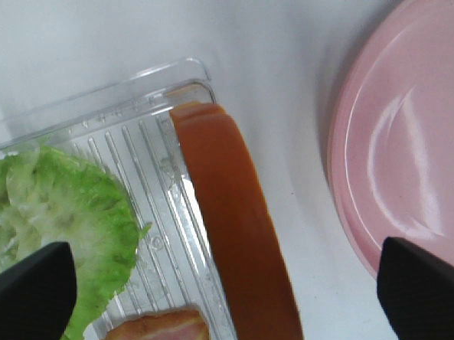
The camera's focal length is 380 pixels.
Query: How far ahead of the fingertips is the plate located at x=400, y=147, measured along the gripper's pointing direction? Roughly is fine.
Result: 0.12 m in the pointing direction.
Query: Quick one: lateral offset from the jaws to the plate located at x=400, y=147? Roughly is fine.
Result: Roughly 0.11 m right.
